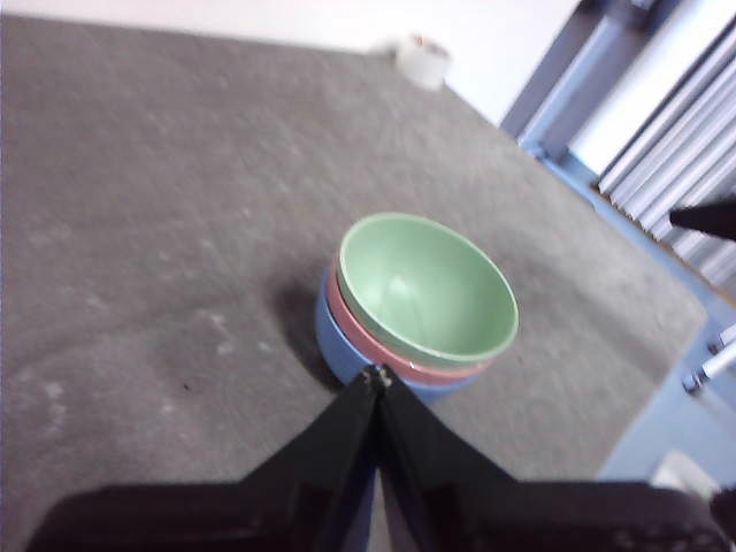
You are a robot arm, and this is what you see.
How far is the green bowl near (427,286) from the end effector fingertips, in cm? 35.7
State the distance between the gripper fingertips and the red bowl near (353,326). I need it in cm. 22.7
